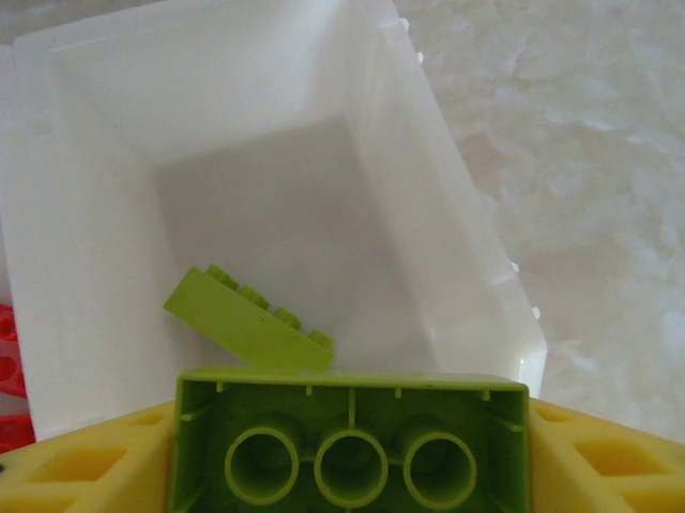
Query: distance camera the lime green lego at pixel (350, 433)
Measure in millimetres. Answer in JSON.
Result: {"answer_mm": 73}
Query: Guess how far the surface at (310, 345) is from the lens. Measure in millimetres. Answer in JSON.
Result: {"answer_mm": 153}
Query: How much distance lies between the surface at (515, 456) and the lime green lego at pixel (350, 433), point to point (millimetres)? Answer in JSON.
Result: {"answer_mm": 31}
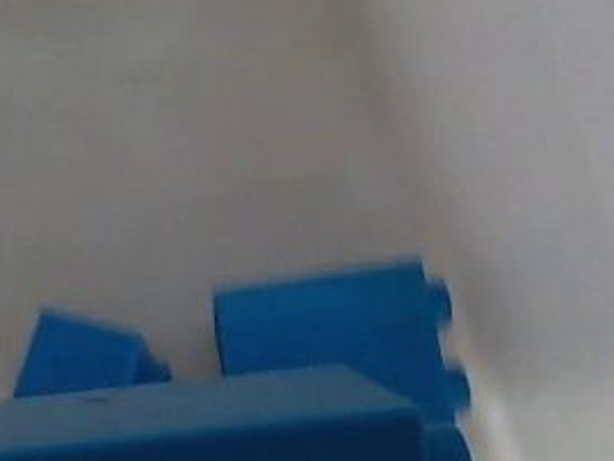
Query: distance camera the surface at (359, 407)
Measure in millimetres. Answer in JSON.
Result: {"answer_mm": 73}
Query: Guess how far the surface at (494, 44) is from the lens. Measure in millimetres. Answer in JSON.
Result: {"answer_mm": 149}
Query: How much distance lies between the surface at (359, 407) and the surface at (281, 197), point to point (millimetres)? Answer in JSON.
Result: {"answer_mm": 128}
